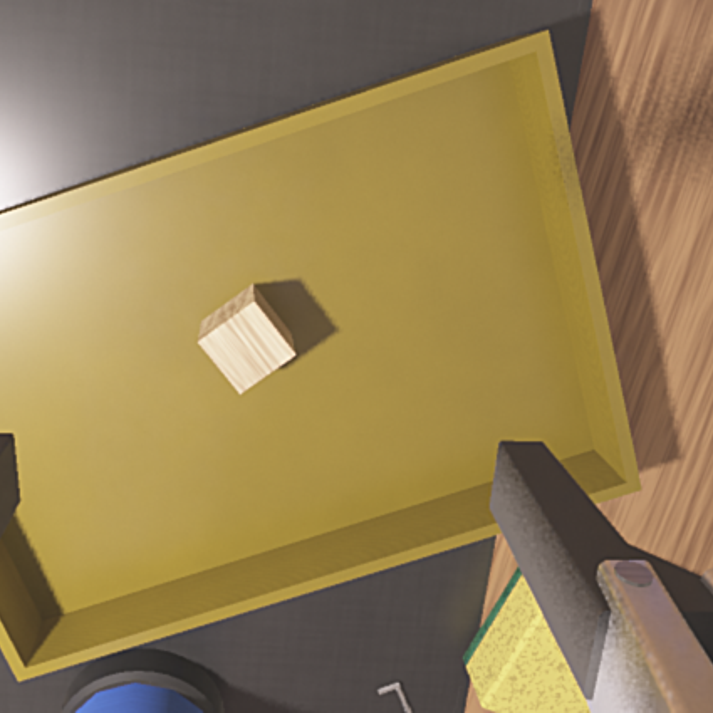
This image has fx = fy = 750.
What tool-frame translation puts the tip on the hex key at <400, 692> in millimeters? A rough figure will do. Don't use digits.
right: seventy-six millimetres, down: two hundred sixty-nine millimetres, forward: two hundred ten millimetres

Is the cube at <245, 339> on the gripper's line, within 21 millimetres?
no

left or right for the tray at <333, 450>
right

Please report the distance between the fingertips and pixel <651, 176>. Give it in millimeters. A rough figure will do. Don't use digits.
two hundred ninety-two millimetres

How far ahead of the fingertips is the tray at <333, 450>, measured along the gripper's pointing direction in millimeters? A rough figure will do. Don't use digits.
two hundred fifteen millimetres

